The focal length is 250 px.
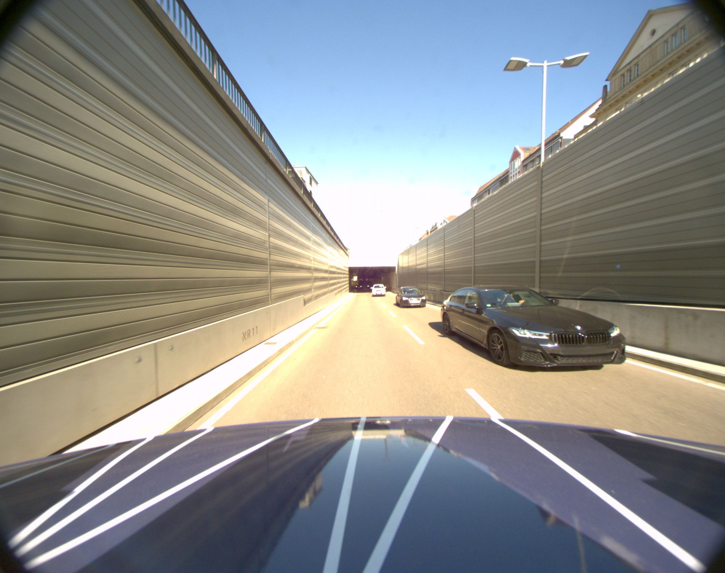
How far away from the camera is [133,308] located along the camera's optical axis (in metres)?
3.04

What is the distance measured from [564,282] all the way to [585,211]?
1893 mm

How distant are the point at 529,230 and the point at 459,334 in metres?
4.87

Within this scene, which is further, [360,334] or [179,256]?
[360,334]

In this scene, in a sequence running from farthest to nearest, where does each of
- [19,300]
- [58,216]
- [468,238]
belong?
[468,238] → [58,216] → [19,300]

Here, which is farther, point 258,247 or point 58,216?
point 258,247

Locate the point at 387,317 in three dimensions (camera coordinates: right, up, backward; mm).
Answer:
(1239, -1477, -13472)

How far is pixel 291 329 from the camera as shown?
9.29 metres

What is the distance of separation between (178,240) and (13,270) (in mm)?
1854

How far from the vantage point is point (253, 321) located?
6.12 metres

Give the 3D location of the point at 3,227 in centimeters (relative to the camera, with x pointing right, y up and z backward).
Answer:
(-276, 47, -195)

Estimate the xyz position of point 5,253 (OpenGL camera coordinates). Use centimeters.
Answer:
(-277, 28, -197)

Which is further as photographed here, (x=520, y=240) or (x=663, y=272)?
(x=520, y=240)

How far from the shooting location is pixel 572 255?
686 centimetres

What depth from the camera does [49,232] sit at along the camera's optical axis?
7.34 feet

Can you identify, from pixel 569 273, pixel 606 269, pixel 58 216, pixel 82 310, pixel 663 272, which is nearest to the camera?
pixel 58 216

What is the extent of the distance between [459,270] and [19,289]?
1574 cm

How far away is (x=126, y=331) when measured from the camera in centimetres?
293

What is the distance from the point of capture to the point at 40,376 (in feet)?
7.10

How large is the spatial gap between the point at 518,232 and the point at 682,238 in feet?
16.2

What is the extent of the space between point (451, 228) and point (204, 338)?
51.0ft

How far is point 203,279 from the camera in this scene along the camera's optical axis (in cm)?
438

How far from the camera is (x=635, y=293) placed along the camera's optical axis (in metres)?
5.26
